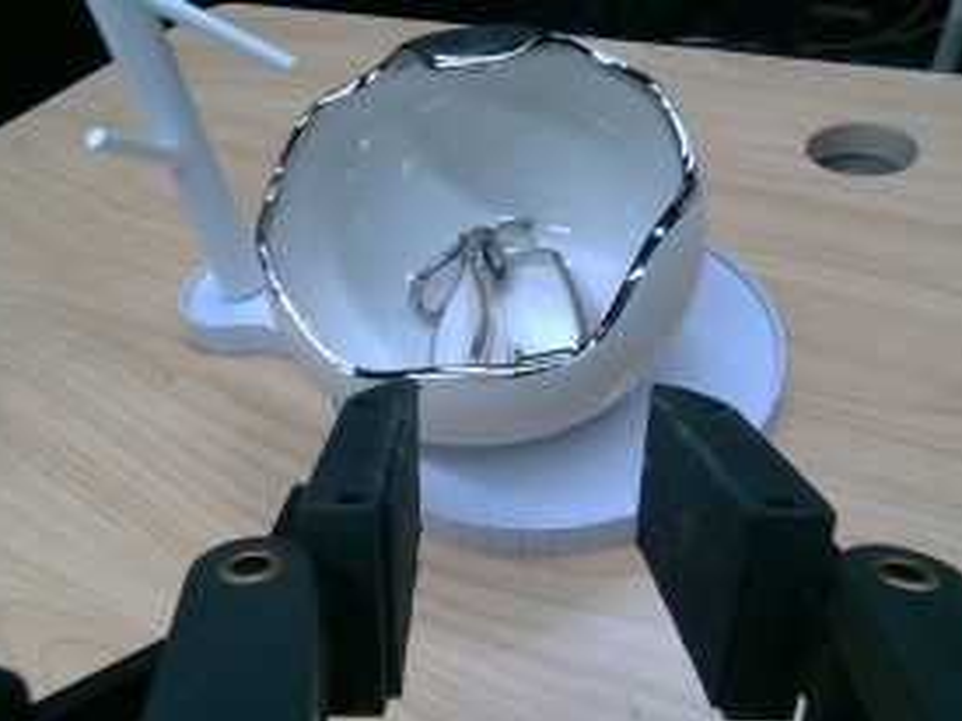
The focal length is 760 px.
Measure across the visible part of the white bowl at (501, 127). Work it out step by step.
Real size ≈ 13.5 cm
Edge pixels: (292, 140), (677, 325)
Apparent size = √((677 − 292)² + (325 − 140)²) = 427 px
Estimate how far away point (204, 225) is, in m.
0.310
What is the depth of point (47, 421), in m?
0.323
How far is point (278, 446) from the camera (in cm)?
29.1
